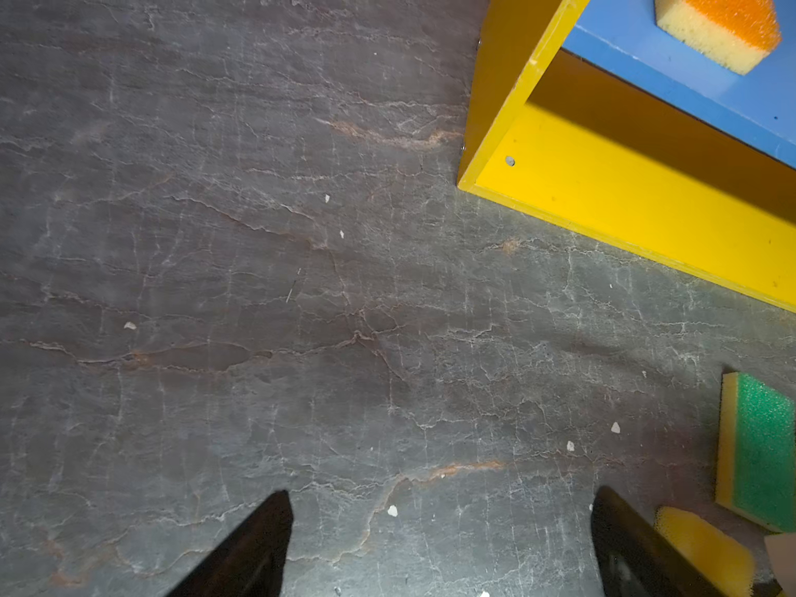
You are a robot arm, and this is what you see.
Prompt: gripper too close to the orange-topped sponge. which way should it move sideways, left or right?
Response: left

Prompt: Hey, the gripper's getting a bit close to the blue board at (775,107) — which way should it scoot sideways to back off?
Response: left

